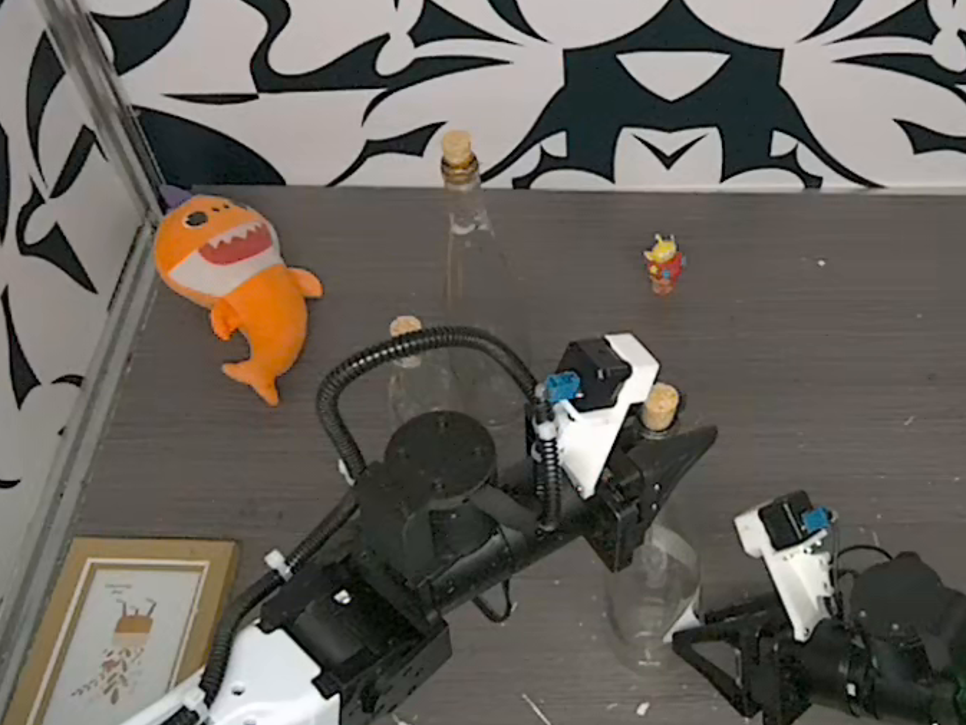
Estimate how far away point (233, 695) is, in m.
0.515
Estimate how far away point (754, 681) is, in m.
0.725
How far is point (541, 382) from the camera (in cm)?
57.7
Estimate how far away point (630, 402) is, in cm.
60.1
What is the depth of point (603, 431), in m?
0.598
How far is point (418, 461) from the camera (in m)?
0.549
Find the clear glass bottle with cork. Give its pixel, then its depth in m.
(465, 295), 0.906 m
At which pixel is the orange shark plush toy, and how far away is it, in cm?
(257, 300), 106.3 cm
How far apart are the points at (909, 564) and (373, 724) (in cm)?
32.2
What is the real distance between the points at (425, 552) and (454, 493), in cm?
4.2
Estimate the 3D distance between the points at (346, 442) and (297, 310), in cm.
58.8
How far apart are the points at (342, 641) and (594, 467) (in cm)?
16.2
